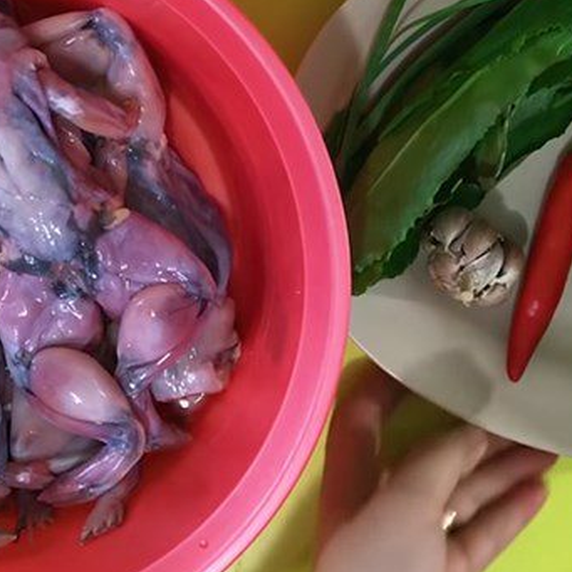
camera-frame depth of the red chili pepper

It's roughly 68 centimeters from the lens.

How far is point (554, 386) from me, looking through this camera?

Roughly 70 centimeters from the viewpoint.

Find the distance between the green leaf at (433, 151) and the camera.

62 centimeters or so.

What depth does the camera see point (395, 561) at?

Roughly 72 centimeters from the viewpoint.

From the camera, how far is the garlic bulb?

66 centimeters from the camera.

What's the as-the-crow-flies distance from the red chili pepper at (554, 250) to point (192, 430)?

Close to 18 centimeters.

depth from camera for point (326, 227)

Roughly 56 centimeters from the viewpoint.

